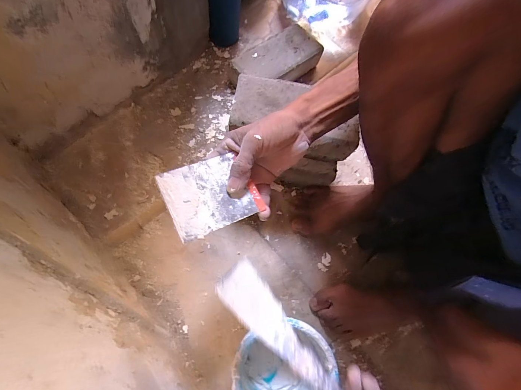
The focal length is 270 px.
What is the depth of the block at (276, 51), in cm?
64.9
